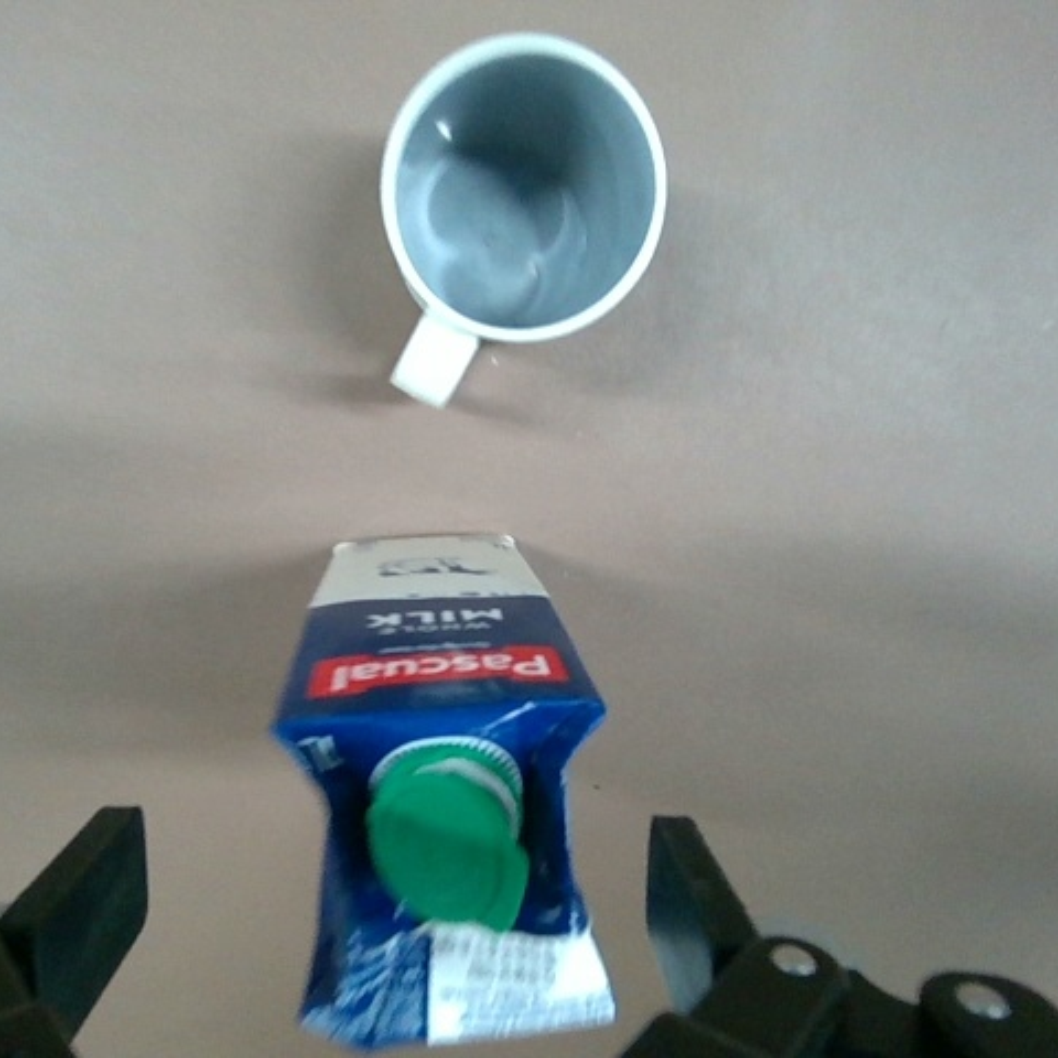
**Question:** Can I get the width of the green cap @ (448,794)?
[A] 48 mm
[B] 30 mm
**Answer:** B

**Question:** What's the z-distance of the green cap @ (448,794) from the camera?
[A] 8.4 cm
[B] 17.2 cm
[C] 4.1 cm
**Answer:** B

